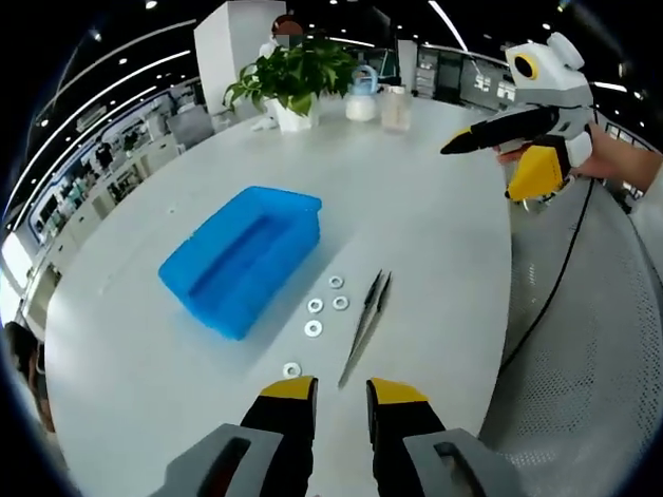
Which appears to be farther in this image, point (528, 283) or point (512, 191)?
point (528, 283)

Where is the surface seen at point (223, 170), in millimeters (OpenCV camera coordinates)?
(-273, -201, 496)

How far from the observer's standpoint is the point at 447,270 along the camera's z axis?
22.4 cm

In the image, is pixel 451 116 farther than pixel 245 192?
Yes

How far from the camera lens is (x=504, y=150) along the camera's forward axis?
172 millimetres

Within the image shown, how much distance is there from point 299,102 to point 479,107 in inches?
213.43

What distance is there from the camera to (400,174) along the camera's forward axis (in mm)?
377

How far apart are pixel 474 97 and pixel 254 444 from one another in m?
5.950

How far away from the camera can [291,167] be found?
43.8 centimetres

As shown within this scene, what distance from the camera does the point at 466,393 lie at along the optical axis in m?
0.133

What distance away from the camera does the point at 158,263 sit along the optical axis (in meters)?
0.288

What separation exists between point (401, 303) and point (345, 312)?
0.055m

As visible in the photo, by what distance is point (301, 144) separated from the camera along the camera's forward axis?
0.540 m

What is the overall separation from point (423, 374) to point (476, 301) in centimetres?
9.8

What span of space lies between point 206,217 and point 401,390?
0.388m

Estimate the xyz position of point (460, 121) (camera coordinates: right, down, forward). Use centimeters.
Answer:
(53.1, -55.6, 72.7)

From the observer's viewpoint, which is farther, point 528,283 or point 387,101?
point 387,101

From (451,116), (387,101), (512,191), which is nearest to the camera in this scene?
(512,191)

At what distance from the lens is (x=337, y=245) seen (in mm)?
266

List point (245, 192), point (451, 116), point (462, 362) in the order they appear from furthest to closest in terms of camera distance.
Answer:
point (451, 116) → point (245, 192) → point (462, 362)

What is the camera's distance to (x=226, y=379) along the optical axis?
0.164 m

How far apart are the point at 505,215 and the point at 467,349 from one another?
25.1 cm

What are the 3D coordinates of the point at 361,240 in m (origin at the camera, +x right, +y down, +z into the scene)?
(0.036, -0.010, 0.268)
